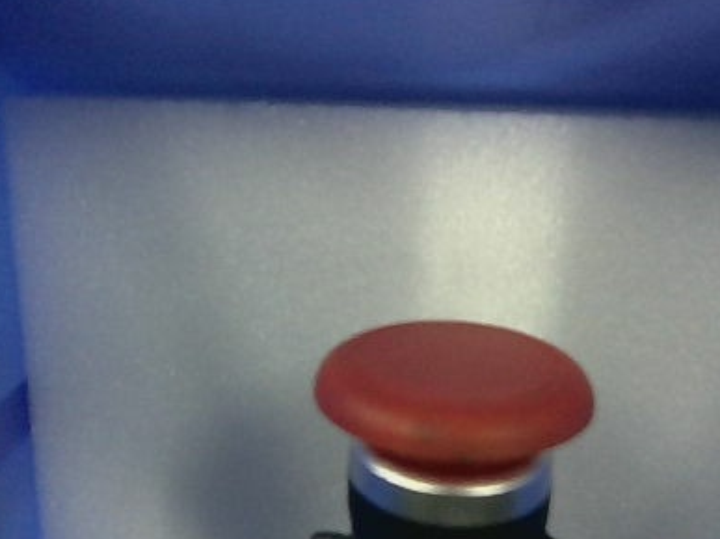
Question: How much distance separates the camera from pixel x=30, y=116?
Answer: Estimated at 15.2 centimetres.

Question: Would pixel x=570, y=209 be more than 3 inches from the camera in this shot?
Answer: Yes.

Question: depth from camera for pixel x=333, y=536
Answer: It's about 14.3 centimetres away.

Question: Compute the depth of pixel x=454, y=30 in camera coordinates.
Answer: The camera is 12.6 centimetres from pixel x=454, y=30.

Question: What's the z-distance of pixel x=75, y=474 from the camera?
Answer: Estimated at 16.9 centimetres.

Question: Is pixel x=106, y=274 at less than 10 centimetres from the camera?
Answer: No.

